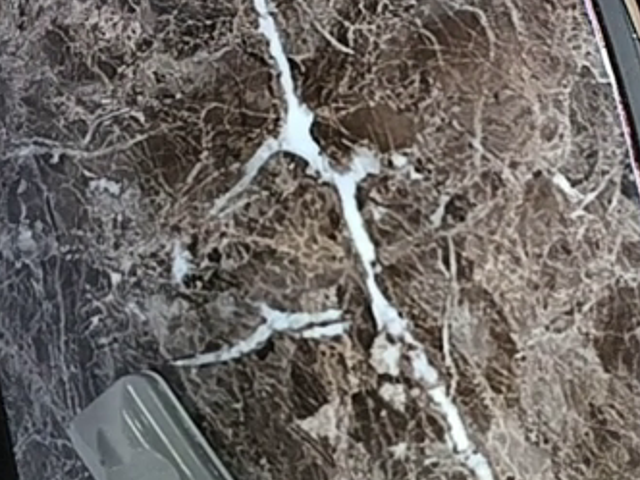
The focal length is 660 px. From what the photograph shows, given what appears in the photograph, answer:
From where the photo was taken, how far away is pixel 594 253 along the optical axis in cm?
20.4

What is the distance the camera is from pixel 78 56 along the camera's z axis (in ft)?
0.87

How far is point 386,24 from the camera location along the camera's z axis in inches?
8.83

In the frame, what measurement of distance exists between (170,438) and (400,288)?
3.90 inches

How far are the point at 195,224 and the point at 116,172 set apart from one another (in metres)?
0.04

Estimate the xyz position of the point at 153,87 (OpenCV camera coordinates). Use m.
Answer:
(-0.066, -0.061, 0.253)

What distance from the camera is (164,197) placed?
25.1cm

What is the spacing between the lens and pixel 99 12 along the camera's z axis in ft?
0.86

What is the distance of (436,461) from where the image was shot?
0.718 feet

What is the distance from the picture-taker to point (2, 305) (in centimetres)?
27.7

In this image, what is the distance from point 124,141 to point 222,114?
4.5 cm

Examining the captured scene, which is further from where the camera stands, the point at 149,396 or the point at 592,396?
the point at 149,396

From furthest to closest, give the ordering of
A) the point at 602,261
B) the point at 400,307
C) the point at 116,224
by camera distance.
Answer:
the point at 116,224 > the point at 400,307 > the point at 602,261

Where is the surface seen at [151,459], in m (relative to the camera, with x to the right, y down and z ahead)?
(-0.061, 0.081, 0.229)

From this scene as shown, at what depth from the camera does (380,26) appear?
22.5cm

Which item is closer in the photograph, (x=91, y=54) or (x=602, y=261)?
(x=602, y=261)

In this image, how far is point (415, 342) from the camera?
22.2 centimetres

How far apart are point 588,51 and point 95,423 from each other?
0.736ft

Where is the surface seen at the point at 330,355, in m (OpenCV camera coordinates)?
(0.004, 0.041, 0.231)

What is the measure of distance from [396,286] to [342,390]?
42 millimetres

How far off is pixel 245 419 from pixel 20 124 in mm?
164

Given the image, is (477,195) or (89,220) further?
(89,220)

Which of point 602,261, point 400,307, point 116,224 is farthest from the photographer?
point 116,224
